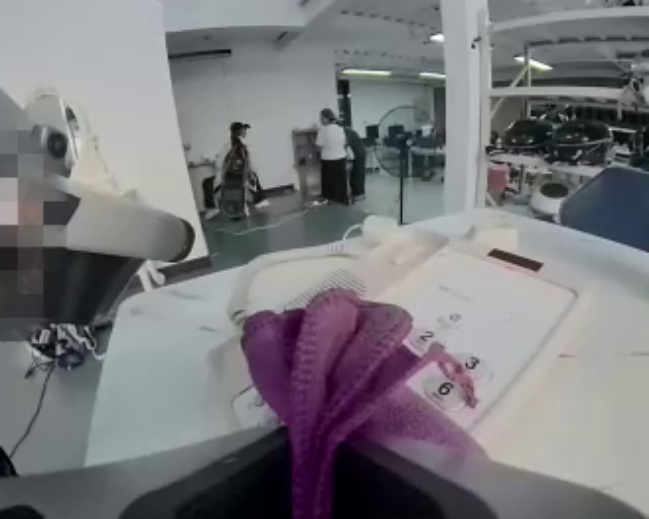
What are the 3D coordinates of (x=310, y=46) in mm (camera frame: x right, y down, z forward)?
(-222, -3620, 4506)

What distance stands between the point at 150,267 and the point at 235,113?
132.78 inches

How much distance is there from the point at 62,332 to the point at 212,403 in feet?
5.642

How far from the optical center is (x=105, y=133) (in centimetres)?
173.6

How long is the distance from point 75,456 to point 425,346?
4.871ft

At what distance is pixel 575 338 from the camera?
204 millimetres

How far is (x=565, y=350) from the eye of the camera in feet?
0.635

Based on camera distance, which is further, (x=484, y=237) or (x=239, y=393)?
(x=484, y=237)

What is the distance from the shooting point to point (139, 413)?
0.171 meters

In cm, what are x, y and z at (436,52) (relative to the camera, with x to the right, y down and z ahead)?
(200.8, -373.9, 463.5)

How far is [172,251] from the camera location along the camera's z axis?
14.9 cm

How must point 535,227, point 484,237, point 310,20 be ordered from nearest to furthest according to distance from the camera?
point 484,237
point 535,227
point 310,20

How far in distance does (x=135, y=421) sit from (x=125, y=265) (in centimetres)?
10.8

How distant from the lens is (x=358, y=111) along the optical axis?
5266 millimetres

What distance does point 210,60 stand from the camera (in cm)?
395.8

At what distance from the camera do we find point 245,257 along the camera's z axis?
259.6cm

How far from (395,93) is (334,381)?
6292 mm

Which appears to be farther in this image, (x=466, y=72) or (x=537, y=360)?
(x=466, y=72)

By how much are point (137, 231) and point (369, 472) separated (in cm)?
14.5

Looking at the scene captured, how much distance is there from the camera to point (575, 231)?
435mm

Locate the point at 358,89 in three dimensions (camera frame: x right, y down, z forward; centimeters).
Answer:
(61.7, -312.1, 510.3)

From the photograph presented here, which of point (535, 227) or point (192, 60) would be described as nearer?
point (535, 227)

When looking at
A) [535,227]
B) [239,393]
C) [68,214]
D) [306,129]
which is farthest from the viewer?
[306,129]
